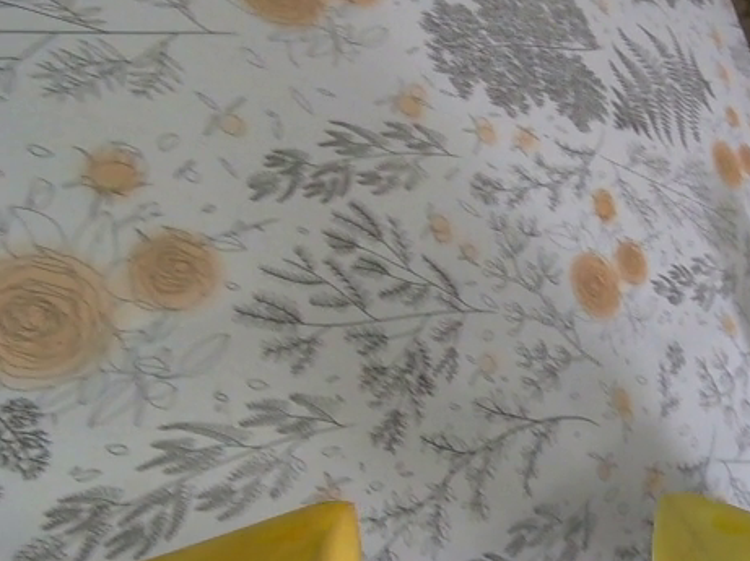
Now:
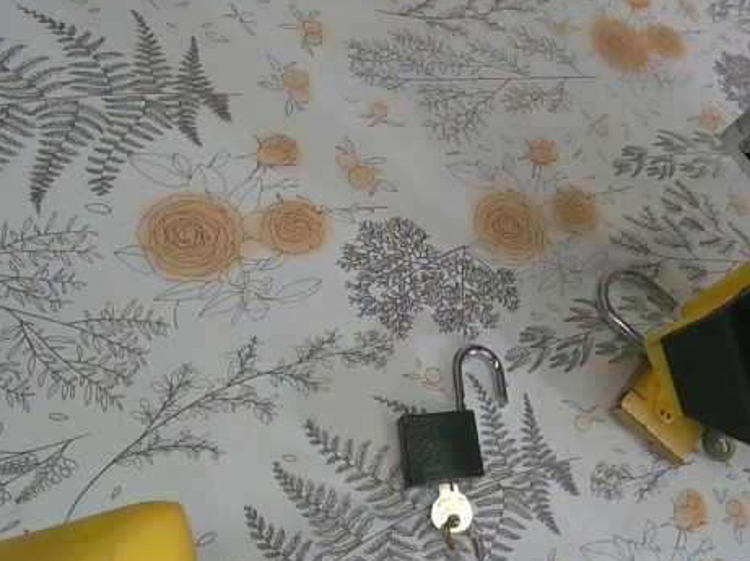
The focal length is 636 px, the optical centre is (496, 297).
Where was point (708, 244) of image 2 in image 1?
[393, 294]
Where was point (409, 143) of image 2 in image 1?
out of view
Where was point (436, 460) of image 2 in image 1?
out of view
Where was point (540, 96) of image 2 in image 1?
[120, 68]
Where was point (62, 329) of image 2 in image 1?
out of view
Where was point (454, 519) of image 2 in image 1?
out of view
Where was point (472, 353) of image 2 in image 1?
out of view
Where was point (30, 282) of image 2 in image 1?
out of view
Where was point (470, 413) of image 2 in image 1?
out of view
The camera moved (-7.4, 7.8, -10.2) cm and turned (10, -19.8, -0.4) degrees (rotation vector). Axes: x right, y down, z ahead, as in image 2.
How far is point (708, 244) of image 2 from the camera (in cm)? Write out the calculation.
In image 1: (393, 294)
Lens distortion: small
Corrected for the turn = (393, 294) rotated by (-10, 19.8, 0.4) degrees = (615, 407)
Parallax in y = 407 − 244 = 163 px
Pixels from centre = 407 − 297 = 110 px
Depth = (focal length × move down − pixels from centre × move ahead) / parallax = (636 × 7.8 − 110 × (-10.2)) / 163 = (4960.8 − (-1122)) / 163 = 6082.8 / 163 = 37.3 cm
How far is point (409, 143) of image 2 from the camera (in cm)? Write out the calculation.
In image 1: out of view, so can't triangulate
Estimated depth ≈ 32.1 cm
